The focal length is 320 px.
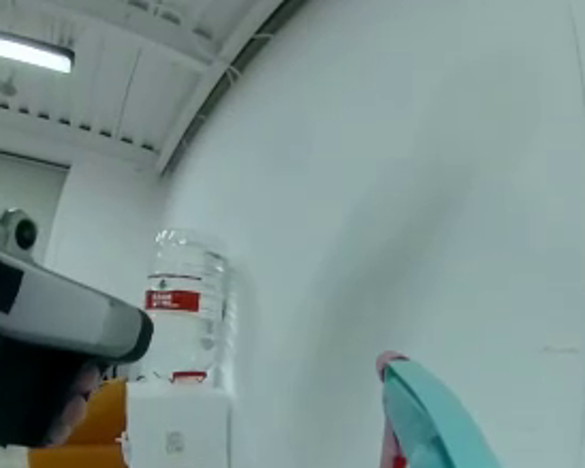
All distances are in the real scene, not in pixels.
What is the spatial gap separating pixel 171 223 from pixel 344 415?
2585 millimetres

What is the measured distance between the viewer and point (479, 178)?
1.363ft

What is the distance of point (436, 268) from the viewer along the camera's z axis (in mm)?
422

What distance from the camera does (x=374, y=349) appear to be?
47.2 cm

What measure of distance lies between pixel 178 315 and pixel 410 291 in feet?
2.54

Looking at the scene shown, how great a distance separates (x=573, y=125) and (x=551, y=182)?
0.296 feet

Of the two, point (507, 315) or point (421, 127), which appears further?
point (421, 127)

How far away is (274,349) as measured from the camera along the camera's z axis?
0.76 metres

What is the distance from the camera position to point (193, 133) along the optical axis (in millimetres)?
3370

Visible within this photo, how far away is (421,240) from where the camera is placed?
18.36 inches

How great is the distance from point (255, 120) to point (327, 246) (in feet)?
3.42

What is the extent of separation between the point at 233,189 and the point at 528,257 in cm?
125.8

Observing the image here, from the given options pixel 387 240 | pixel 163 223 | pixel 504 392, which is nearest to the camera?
pixel 504 392

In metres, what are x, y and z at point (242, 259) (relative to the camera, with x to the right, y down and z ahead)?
(-0.159, 0.078, 1.106)

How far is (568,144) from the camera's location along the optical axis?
0.32m

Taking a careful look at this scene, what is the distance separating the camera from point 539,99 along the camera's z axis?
0.38 meters

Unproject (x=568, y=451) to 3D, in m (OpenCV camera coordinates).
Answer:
(0.257, 0.204, 0.183)

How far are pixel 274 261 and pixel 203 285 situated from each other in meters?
0.29

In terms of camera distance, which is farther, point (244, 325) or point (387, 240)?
point (244, 325)

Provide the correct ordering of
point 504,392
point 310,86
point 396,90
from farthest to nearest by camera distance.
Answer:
point 310,86, point 396,90, point 504,392

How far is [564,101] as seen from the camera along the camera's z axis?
0.34 metres

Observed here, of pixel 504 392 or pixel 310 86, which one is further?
pixel 310 86

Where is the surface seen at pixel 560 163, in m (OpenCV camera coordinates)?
(0.306, -0.113, 0.317)
